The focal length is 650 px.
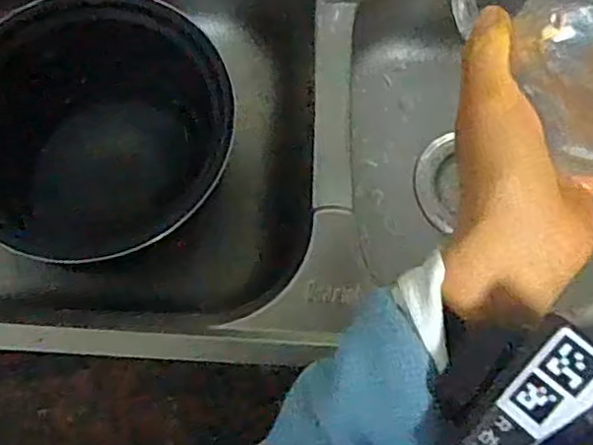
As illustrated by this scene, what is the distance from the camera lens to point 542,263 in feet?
0.92

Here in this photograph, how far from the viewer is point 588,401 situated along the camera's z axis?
240 mm

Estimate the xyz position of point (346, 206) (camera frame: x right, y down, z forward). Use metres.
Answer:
(0.033, -0.013, 0.483)

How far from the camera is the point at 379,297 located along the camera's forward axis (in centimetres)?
29.3

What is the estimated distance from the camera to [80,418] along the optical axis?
0.42 metres

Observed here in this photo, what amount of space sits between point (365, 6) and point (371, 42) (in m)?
0.04

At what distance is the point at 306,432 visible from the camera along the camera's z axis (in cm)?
28.2

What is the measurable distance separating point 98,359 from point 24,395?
0.175 ft

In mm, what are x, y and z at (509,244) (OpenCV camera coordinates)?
(84, 8, 279)

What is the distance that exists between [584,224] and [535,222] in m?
0.03

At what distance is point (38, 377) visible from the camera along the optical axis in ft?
1.36

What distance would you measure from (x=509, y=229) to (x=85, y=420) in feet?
0.97

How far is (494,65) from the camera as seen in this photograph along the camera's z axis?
11.30 inches

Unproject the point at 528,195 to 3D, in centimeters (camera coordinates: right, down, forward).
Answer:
(9.2, -1.2, 27.8)

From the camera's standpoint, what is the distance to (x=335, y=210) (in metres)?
0.48

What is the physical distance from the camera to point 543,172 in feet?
0.92
